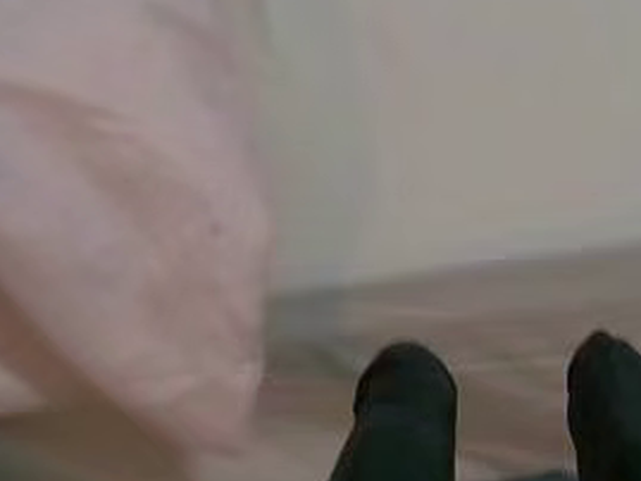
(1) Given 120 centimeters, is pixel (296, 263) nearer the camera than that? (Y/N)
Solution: Y
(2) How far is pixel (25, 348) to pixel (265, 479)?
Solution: 19.2 centimeters
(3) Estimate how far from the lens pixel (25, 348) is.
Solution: 44.4 centimeters
